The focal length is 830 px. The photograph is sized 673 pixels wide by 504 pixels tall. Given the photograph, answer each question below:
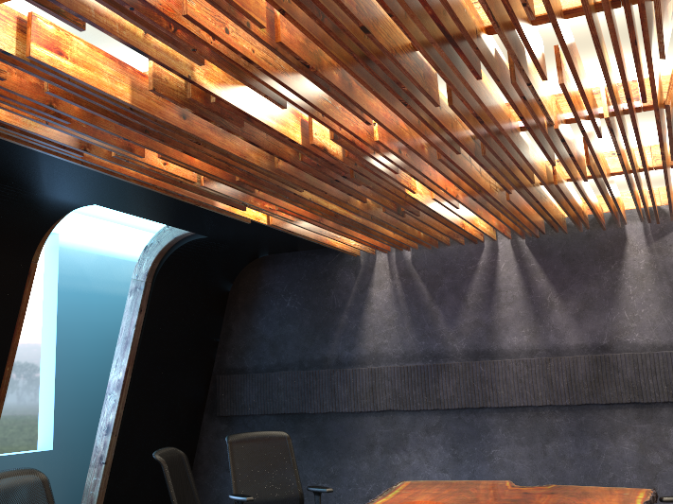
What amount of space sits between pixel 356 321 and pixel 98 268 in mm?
3003

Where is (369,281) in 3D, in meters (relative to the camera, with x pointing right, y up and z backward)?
(0.35, -0.31, -9.11)

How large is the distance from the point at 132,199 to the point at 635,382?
4876mm

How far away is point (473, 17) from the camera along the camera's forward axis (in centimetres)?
355

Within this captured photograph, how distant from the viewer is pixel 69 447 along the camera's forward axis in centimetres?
873

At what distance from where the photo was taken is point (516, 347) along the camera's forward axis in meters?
8.45

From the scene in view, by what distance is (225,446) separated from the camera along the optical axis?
9.51 metres

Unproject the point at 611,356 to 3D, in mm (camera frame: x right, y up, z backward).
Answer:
(2565, -960, -8088)

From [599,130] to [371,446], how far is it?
497cm

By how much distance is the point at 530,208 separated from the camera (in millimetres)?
7623

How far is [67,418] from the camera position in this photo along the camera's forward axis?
28.7ft

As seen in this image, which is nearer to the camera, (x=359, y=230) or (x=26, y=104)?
(x=26, y=104)

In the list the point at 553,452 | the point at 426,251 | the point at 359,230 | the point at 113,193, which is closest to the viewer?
the point at 113,193

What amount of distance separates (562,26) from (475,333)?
212 inches

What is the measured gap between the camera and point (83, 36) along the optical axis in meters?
4.65

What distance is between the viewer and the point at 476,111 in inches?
176

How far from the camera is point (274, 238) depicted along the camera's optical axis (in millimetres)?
8506

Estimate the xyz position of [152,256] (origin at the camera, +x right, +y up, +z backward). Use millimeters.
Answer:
(-1836, -48, -8251)

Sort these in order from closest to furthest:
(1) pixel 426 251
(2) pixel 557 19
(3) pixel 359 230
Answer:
(2) pixel 557 19
(3) pixel 359 230
(1) pixel 426 251

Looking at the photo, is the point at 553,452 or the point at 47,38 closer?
the point at 47,38

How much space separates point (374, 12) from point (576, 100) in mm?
1710

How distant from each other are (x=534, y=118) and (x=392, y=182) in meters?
1.54

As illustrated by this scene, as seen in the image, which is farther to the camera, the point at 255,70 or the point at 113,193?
the point at 113,193
